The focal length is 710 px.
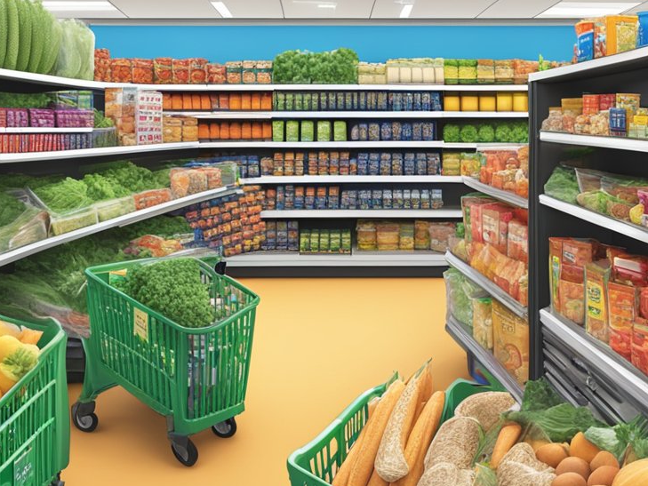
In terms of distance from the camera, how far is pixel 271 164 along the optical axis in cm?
779

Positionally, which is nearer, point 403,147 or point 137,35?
point 403,147

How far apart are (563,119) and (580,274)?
2.33ft

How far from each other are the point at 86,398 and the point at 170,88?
4574mm

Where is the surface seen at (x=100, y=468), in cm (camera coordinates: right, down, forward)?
(-100, 102, 314)

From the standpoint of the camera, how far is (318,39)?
387 inches

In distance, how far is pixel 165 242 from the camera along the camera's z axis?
17.1ft

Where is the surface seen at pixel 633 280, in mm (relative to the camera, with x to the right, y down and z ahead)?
(1134, 136, 2817)

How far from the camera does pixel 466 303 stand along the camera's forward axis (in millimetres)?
4517

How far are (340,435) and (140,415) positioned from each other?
2.33 m

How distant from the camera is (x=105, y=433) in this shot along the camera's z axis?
351cm

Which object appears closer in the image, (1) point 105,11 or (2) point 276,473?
(2) point 276,473

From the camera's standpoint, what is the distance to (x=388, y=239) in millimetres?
7887

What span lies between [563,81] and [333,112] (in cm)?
424

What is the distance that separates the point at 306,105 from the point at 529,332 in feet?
15.2

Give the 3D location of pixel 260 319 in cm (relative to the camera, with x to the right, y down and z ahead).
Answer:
(-52, 62, 578)

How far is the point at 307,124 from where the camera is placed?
7648 mm

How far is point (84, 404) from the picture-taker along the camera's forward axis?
11.5 ft

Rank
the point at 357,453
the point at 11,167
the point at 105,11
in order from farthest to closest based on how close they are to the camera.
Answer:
the point at 105,11 → the point at 11,167 → the point at 357,453

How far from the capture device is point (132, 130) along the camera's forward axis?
209 inches

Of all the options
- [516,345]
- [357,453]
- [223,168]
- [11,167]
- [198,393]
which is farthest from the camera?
[223,168]

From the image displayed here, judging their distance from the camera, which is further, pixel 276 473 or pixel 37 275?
pixel 37 275

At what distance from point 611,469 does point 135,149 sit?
14.4ft
